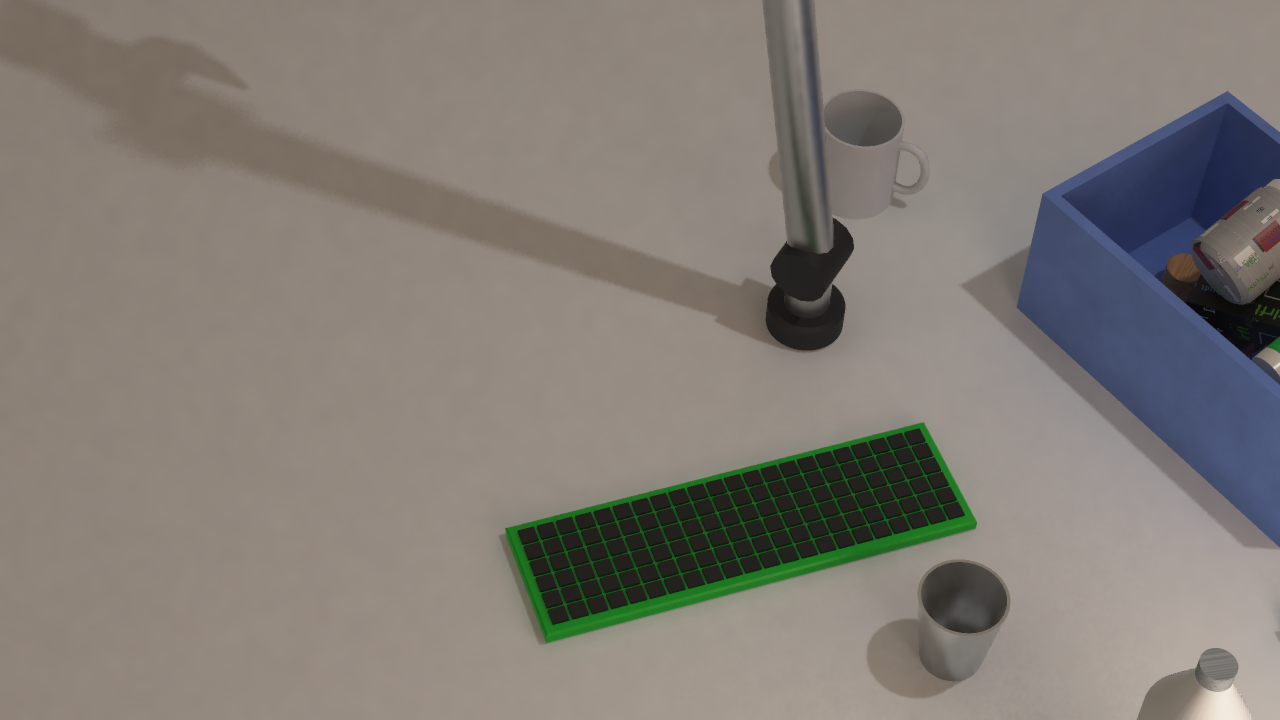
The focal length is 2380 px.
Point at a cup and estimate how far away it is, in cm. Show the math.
Location: (961, 611)
Opposite edges: (964, 560), (964, 679)
Span in pixels = 679 - 560 = 119 px
Physical span: about 10.9 cm
Depth = focal length * physical span / span in pixels = 2380 * 10.9 / 119 = 218.0 cm
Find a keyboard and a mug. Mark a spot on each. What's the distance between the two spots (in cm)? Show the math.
Keyboard: at (736, 531), depth: about 226.2 cm
Mug: at (866, 153), depth: about 248.1 cm
Offset in the image plane: about 40.6 cm
Depth offset = 248.1 - 226.2 = 21.9 cm
Total distance = sqrt(offset in the image plane^2 + depth offset^2) = sqrt(40.6^2 + 21.9^2) = 46.1 cm
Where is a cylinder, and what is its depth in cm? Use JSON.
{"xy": [1181, 275], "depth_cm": 247.1}
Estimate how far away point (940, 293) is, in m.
2.491
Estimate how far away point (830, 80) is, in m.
2.697
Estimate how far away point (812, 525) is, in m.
2.269
